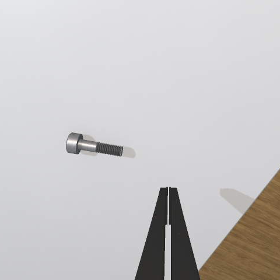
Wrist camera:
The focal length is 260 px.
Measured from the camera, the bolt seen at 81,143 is 19.5 centimeters away.
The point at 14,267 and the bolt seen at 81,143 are 15.8 centimeters apart.
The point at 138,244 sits 23.7 centimeters from the camera.
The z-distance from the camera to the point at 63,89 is 19.3 centimeters.
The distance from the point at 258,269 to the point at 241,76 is 132.6 centimeters.
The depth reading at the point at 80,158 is 21.2 centimeters.
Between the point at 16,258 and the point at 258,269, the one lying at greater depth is the point at 258,269.
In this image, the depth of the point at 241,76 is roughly 17.3 centimeters.
